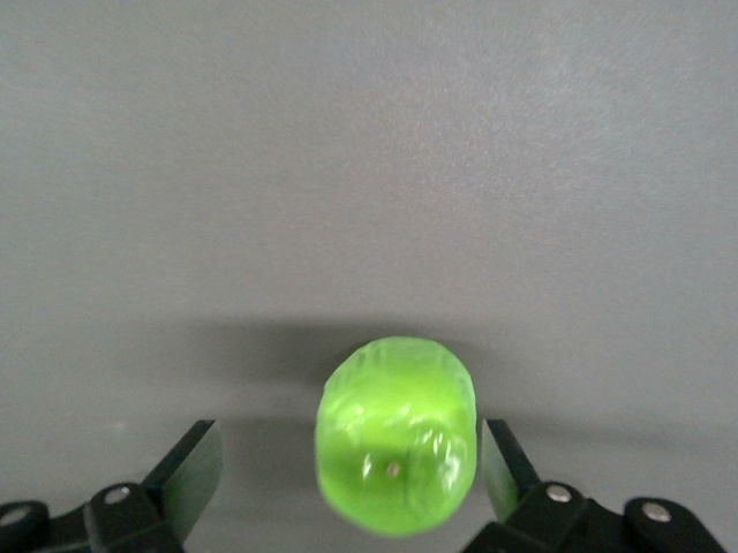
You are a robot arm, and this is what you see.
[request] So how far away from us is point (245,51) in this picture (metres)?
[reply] 0.207 metres from the camera.
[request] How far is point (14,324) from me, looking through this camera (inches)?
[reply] Estimated at 9.2 inches.
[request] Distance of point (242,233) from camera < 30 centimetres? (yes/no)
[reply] yes
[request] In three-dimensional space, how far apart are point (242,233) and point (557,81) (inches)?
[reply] The distance is about 6.3 inches.
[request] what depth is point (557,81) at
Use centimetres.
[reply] About 19.6 centimetres.
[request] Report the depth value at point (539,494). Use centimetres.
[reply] It's 10.5 centimetres away.
